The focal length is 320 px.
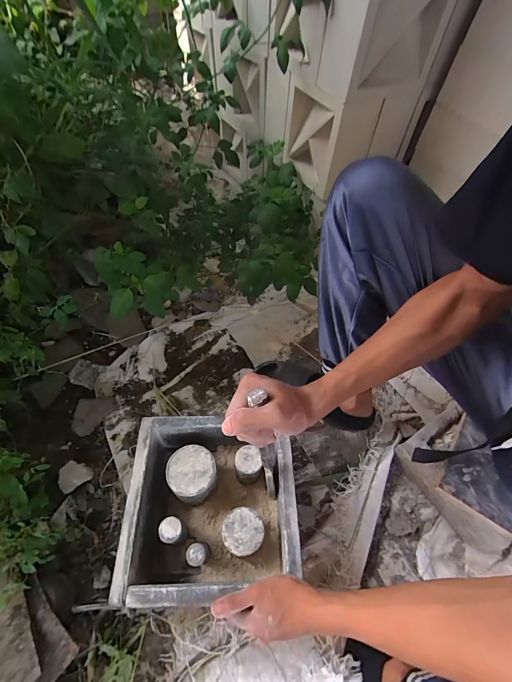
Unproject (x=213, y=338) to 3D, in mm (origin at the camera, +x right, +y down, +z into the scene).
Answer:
(-103, -6, 791)

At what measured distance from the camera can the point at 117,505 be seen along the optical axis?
574mm

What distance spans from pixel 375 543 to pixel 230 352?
1.560 ft

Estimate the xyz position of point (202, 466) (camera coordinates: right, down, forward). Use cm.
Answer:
(-8.3, 19.4, 49.8)

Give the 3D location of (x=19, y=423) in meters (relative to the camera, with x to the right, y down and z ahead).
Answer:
(-0.438, 0.152, 0.598)

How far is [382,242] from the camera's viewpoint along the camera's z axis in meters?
0.42

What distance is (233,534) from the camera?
44.9 cm

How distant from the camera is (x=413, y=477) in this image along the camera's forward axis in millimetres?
621

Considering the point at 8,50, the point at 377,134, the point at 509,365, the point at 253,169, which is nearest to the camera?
the point at 509,365

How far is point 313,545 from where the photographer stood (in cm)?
55.4

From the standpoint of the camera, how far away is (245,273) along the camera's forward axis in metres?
0.63

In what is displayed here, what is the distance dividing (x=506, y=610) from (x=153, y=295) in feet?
1.86

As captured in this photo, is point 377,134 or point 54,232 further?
point 377,134

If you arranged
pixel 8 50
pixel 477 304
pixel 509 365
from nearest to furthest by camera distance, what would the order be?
pixel 477 304
pixel 509 365
pixel 8 50

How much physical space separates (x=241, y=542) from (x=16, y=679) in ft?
1.05

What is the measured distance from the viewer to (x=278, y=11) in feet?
2.27

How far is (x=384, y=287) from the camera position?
44.4 centimetres

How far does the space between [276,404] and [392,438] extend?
1.540ft

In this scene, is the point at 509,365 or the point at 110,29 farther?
the point at 110,29

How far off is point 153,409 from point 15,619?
0.35 m

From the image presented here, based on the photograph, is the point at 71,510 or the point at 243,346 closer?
the point at 71,510

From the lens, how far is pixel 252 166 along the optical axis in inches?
35.94

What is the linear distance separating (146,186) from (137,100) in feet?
0.90
